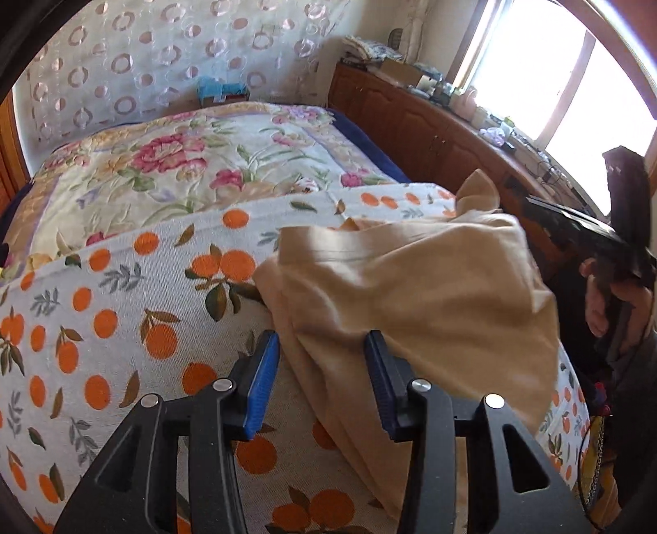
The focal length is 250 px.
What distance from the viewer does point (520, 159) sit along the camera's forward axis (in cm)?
101.1

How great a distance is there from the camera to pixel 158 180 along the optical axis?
1.853 ft

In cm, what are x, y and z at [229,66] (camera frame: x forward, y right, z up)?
(115.7, -60.7, 137.4)

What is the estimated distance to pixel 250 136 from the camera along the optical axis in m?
0.78

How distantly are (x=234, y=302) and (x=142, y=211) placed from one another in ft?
1.80

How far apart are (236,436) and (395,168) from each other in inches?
39.33

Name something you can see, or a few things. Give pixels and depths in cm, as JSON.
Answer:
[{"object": "beige garment", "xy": [415, 295], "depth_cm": 12.4}, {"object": "orange-print blanket", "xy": [122, 312], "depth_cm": 11.8}]

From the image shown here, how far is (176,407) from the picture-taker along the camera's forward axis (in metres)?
0.07

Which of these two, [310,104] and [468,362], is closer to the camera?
[468,362]

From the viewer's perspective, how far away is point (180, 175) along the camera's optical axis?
1.939 ft

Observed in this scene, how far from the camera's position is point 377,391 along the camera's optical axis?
86 millimetres

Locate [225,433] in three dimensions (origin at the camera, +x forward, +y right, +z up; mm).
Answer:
(61, -28, -46)

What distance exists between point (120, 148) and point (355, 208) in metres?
0.95

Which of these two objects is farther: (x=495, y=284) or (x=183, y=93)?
(x=183, y=93)

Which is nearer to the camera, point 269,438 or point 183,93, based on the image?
point 269,438

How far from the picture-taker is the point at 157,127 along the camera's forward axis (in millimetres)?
733

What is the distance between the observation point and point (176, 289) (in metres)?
0.14

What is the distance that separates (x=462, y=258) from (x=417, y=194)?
0.611 feet
